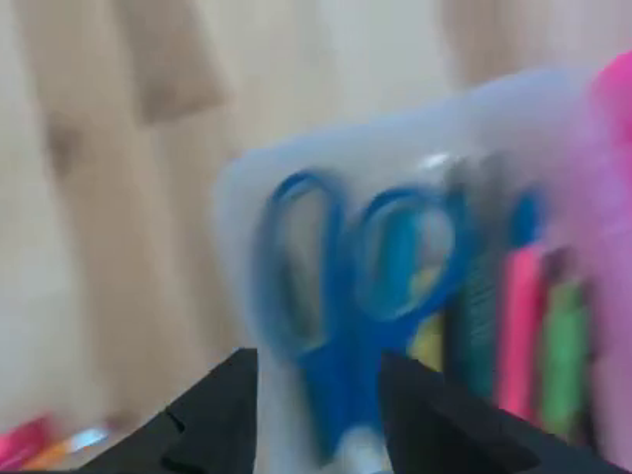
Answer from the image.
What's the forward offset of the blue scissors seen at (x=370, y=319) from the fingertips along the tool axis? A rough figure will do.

Close to 7 centimetres.

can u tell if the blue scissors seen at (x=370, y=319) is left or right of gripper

It's right for the blue scissors seen at (x=370, y=319).

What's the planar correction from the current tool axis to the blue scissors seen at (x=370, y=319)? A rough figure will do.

Move the gripper 3 centimetres right and 2 centimetres down.

